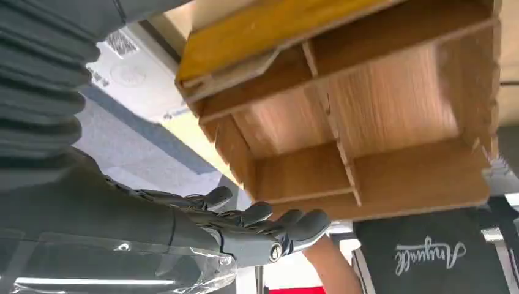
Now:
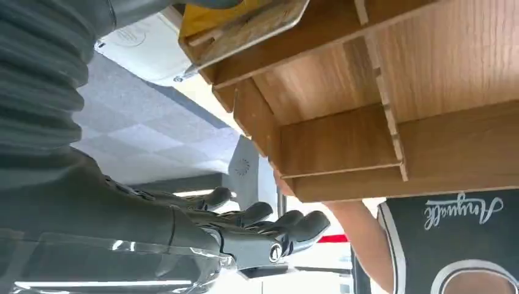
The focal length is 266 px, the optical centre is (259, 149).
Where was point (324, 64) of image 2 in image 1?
[291, 107]
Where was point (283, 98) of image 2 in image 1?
[258, 136]
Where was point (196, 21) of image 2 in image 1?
[190, 68]
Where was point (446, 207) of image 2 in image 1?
[415, 252]
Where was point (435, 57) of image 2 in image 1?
[375, 105]
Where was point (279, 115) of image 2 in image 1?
[254, 150]
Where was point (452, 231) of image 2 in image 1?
[422, 275]
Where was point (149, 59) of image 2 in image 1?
[144, 96]
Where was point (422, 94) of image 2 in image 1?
[369, 134]
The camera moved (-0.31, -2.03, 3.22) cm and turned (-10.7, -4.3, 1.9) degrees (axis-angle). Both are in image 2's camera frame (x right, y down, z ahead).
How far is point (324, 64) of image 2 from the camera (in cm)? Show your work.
In image 1: (291, 107)
Lens distortion: small
With the camera's turn undone = (291, 107) rotated by (10.7, 4.3, -1.9) degrees = (311, 52)
Disparity in x = 311 − 324 = -13 px
Pixels from centre = 311 − 259 = 52 px
Depth = (focal length × move right − pixels from centre × move ahead) ÷ disparity = (266 × (-0.31) − 52 × 3.22) ÷ (-13) = (-82.46 − 167.44) ÷ (-13) = -249.9 ÷ (-13) = 19.2 cm
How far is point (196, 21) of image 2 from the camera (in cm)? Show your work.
In image 1: (190, 68)
Lens distortion: small
With the camera's turn undone = (190, 68) rotated by (10.7, 4.3, -1.9) degrees = (203, 14)
Disparity in x = 203 − 196 = 7 px, too small to triangulate
Estimated depth ≈ 15.3 cm
